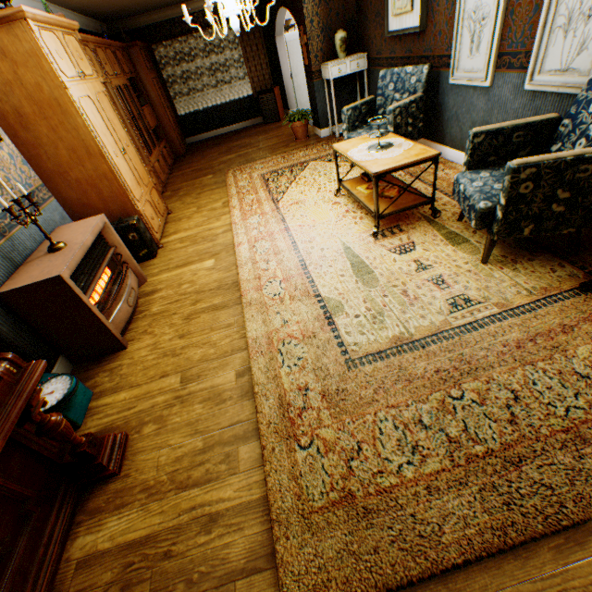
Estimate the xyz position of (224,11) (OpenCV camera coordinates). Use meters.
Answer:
(-0.66, -2.63, 2.74)

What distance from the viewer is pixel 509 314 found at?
2160mm

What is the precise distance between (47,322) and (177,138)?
295 inches

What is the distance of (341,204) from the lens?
13.4 feet

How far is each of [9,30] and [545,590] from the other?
17.7 feet

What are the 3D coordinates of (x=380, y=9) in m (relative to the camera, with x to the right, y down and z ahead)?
(1.44, -4.86, 5.03)

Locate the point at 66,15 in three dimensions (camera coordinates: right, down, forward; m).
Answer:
(-4.42, -5.40, 5.70)

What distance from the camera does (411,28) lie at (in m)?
4.33

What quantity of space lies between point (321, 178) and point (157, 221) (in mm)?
2729

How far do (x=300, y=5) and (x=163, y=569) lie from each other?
8.19 metres

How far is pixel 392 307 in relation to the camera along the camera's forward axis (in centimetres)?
245

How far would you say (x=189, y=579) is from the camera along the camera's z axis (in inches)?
57.1

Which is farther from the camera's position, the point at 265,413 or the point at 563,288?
the point at 563,288

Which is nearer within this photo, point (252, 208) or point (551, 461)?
point (551, 461)

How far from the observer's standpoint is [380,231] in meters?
3.36

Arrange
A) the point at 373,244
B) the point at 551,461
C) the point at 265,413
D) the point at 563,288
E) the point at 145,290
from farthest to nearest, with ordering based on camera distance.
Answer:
the point at 145,290
the point at 373,244
the point at 563,288
the point at 265,413
the point at 551,461

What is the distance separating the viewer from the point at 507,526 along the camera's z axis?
4.32ft

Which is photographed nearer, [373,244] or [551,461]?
[551,461]

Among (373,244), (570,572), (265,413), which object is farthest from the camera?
(373,244)

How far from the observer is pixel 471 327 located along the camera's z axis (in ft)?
7.03

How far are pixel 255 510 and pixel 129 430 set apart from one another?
1147 mm

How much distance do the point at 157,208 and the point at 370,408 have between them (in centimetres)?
444

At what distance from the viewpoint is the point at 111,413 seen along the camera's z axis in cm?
230
